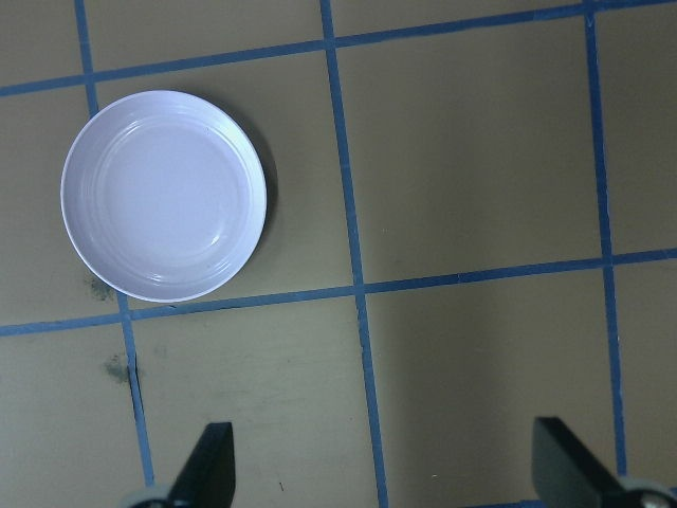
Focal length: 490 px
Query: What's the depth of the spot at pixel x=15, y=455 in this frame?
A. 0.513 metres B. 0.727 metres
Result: A
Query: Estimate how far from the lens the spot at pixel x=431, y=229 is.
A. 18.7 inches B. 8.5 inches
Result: A
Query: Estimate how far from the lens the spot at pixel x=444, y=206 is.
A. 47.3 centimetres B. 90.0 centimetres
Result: A
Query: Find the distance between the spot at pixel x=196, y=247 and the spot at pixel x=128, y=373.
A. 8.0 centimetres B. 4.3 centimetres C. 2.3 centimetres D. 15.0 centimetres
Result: D
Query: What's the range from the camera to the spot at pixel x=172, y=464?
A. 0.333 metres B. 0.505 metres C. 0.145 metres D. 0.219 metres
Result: B
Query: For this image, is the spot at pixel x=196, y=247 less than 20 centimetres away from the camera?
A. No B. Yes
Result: A
